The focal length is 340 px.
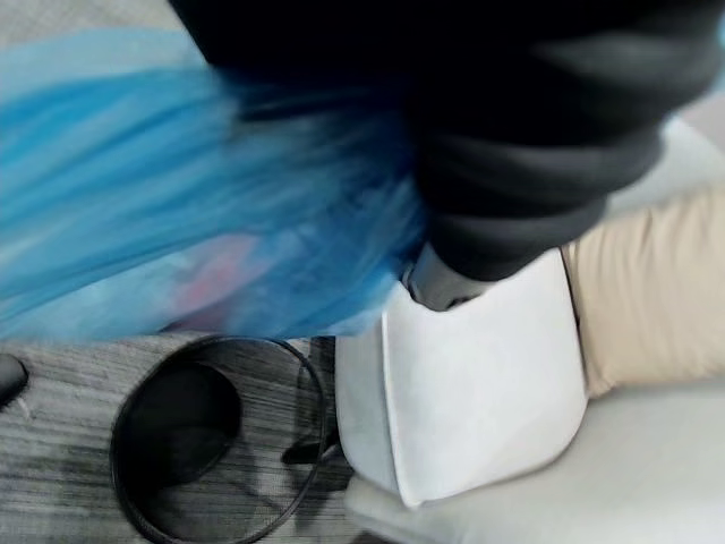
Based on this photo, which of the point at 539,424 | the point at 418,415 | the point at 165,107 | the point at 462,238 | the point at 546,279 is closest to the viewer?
the point at 462,238

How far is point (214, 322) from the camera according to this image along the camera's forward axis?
0.407ft

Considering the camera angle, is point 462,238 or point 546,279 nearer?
point 462,238

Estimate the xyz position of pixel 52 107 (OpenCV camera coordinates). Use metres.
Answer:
(-0.093, -0.051, 0.099)

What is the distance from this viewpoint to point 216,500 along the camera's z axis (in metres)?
0.577

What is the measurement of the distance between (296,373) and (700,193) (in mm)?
855

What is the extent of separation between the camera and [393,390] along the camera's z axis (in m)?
0.404

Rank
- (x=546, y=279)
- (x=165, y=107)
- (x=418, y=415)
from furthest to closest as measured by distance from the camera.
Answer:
1. (x=546, y=279)
2. (x=418, y=415)
3. (x=165, y=107)

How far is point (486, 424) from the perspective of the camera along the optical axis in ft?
1.364

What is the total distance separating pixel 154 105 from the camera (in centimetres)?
9.9

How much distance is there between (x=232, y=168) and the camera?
102 millimetres

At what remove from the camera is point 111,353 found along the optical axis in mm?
512

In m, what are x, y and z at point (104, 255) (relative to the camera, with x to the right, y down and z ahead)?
(-0.081, -0.008, 0.103)

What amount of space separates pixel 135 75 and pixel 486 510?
474 mm

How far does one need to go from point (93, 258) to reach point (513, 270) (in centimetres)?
11.8

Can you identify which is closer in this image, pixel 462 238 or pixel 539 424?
pixel 462 238

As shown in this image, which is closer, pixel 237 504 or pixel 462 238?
pixel 462 238

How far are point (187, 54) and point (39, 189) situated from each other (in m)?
0.056

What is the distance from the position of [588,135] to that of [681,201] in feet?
2.668

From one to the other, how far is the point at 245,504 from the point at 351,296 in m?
0.663

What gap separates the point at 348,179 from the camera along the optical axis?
0.098m

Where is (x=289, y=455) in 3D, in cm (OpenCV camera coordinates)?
(-16.3, 34.3, 67.4)

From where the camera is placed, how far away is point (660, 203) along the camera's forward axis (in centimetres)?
64.7
